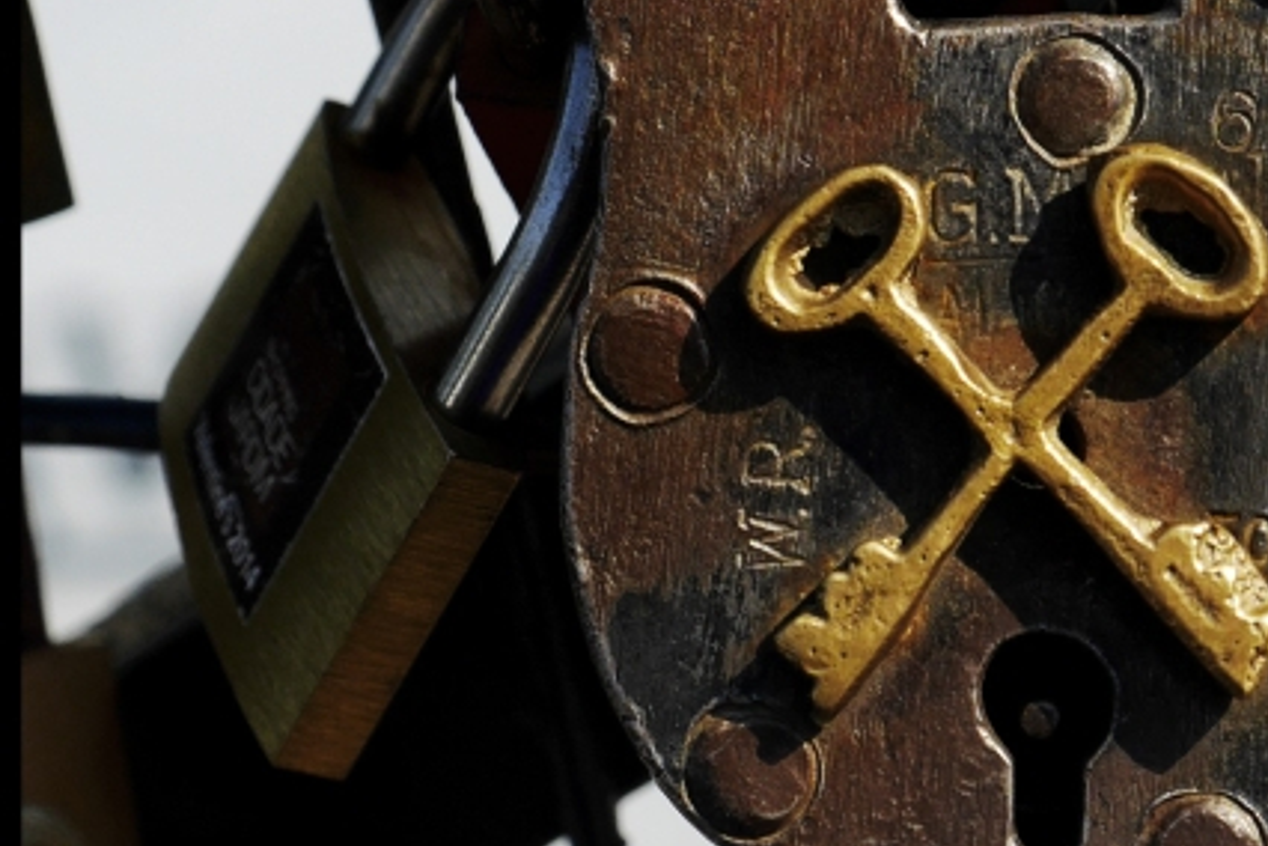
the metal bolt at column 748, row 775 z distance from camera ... 222 millimeters
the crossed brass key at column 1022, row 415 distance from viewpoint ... 218 millimeters
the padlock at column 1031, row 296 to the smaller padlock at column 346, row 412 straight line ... 71 millimeters
